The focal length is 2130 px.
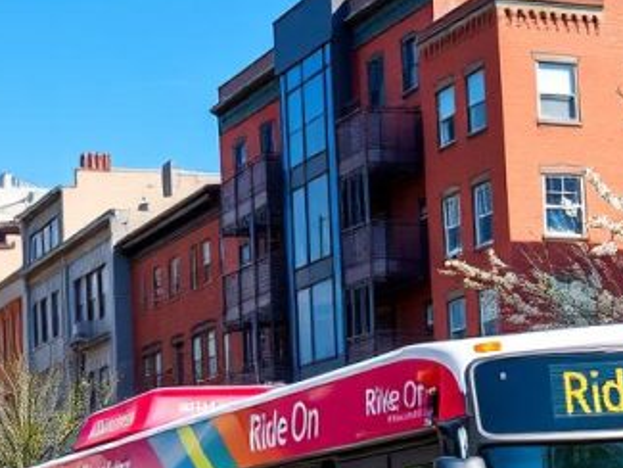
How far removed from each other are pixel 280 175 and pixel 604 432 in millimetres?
44661

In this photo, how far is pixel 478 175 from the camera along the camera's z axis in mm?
44491

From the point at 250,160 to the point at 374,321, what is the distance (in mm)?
9047

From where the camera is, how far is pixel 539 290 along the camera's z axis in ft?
117

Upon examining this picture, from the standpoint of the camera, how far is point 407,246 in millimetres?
47178

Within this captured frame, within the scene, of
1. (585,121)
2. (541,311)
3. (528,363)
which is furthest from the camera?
(585,121)

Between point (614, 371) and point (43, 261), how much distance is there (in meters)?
67.1

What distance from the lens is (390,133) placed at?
156 ft

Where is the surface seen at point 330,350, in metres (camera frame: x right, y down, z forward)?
(0.45, 2.71, 49.86)

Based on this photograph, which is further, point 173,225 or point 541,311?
point 173,225

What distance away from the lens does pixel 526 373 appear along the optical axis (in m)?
9.15

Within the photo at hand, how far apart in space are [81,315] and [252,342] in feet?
56.6

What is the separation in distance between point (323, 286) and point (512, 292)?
35.5ft

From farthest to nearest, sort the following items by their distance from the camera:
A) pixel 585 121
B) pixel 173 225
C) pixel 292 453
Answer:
pixel 173 225 → pixel 585 121 → pixel 292 453

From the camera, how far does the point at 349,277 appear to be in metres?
48.6

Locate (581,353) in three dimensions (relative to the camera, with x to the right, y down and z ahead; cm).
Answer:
(118, 52, 922)

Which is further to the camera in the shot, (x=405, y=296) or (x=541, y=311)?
(x=405, y=296)

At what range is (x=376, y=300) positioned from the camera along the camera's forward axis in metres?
48.3

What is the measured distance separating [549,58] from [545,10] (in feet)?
3.44

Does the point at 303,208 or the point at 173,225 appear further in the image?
the point at 173,225

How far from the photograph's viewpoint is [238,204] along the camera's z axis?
182 feet

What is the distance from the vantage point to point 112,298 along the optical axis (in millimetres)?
67023

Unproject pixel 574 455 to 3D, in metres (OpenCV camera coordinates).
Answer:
(1.12, 0.94, 9.01)
